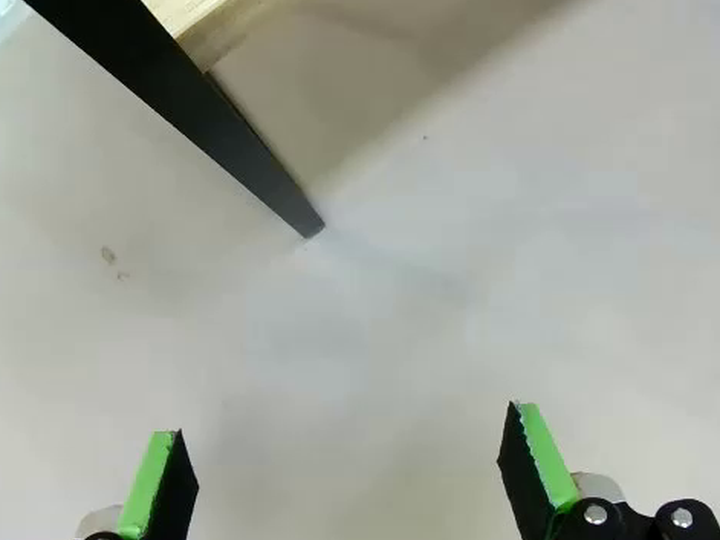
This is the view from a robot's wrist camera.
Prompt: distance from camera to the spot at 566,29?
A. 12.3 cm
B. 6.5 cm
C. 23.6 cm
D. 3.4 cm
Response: C. 23.6 cm

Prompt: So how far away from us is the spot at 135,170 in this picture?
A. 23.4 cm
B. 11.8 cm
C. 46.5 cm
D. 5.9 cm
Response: A. 23.4 cm

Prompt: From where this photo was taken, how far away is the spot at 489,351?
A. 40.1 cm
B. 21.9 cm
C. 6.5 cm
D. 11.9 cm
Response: B. 21.9 cm

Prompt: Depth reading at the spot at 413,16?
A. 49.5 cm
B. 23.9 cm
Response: B. 23.9 cm

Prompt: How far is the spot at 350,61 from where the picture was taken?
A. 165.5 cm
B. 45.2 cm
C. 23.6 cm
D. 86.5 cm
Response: C. 23.6 cm

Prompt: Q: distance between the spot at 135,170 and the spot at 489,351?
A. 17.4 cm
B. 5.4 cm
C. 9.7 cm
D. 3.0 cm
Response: A. 17.4 cm

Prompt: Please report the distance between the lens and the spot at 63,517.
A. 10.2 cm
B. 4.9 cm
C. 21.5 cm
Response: C. 21.5 cm

